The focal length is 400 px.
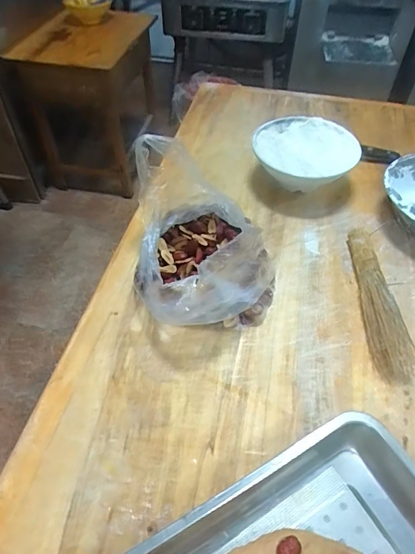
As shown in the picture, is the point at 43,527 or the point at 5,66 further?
the point at 5,66

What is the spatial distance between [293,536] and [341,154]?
0.603 meters

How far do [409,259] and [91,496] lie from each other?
597 mm

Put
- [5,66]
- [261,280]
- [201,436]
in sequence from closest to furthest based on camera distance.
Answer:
[201,436] → [261,280] → [5,66]

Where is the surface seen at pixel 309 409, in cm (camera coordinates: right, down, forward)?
(13.2, 17.1, 51.7)

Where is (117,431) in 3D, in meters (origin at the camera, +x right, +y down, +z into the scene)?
(-0.113, 0.193, 0.500)

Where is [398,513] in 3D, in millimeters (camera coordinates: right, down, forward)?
(211, 261, 442)

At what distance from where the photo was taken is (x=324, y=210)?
0.768 meters

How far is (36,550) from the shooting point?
1.381ft

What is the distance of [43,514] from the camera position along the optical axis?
0.440 m

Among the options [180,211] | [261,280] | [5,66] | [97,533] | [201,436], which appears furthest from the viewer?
[5,66]

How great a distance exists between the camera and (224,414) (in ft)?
1.682

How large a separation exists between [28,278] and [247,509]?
5.484 ft

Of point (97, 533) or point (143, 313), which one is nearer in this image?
point (97, 533)

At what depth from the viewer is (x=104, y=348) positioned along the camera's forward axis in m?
0.575

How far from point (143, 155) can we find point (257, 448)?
1.466ft

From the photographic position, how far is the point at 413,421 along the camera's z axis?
51.0 cm

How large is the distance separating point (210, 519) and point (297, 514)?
100mm

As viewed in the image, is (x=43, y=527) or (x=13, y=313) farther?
(x=13, y=313)

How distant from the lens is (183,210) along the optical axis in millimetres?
685

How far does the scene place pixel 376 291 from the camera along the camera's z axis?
23.31 inches

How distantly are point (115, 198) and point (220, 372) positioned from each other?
1.812 meters

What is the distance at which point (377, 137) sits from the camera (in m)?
0.933
